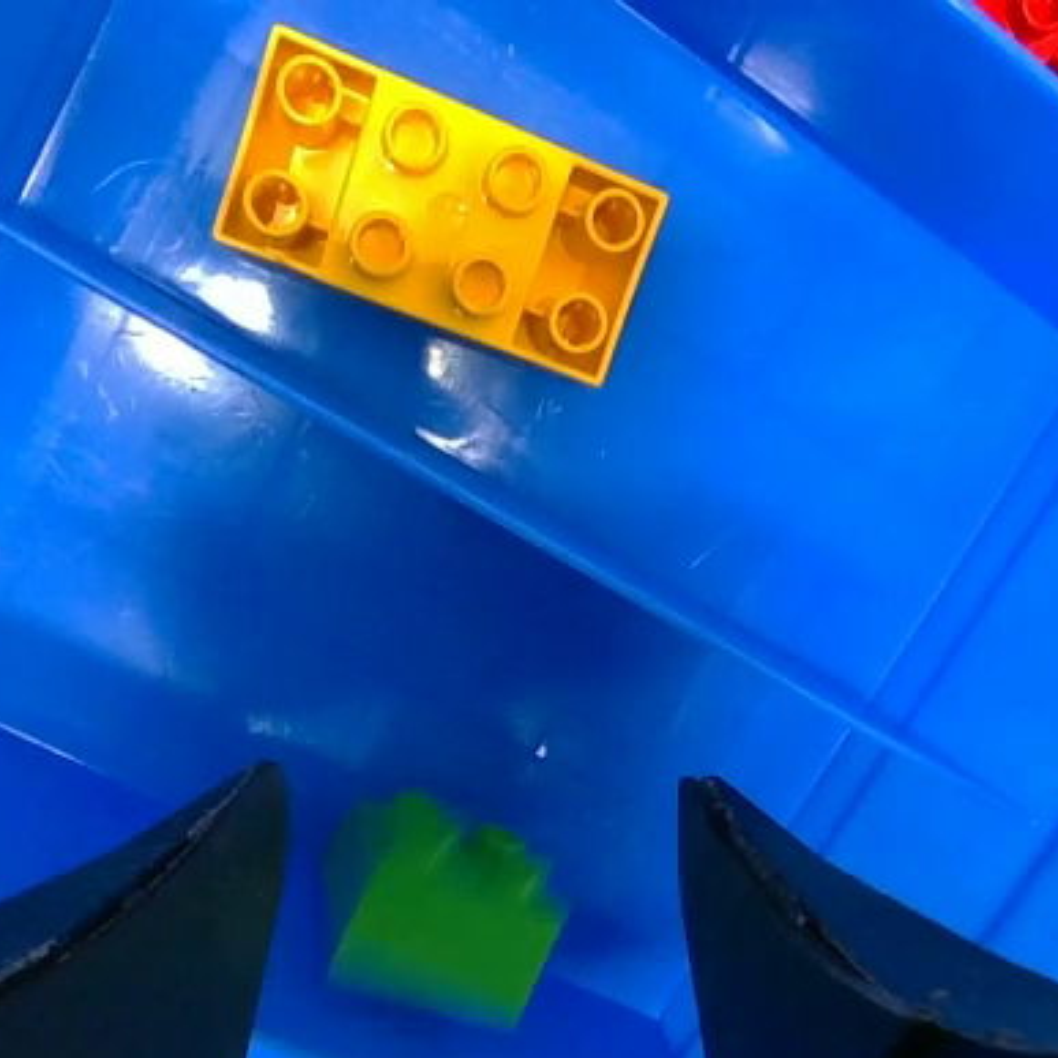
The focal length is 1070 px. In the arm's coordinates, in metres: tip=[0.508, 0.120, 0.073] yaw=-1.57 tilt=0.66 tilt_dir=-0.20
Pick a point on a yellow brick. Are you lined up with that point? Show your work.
Yellow brick: pixel (375, 184)
Spot straight below the gripper: (449, 689)
Error right in the picture ≈ -0.012 m
Error up in the picture ≈ 0.084 m
Picture right, in the arm's axes = (cos(yaw), sin(yaw)) = (cos(-1.57), sin(-1.57)) = (0.001, -1.000)
Picture up, in the arm's axes = (-sin(yaw), cos(yaw)) = (1.000, 0.001)
Move = error right · picture right + error up · picture up = -0.012 · (0.001, -1.000) + 0.084 · (1.000, 0.001) = (0.084, 0.012) m
Target = tip + move = (0.508, 0.120) + (0.084, 0.012) = (0.592, 0.132) m
Length of the move = √(0.084² + 0.012²) = 0.085 m
Lined up (within 0.02 m)? 0.085 ≥ 0.02, so no
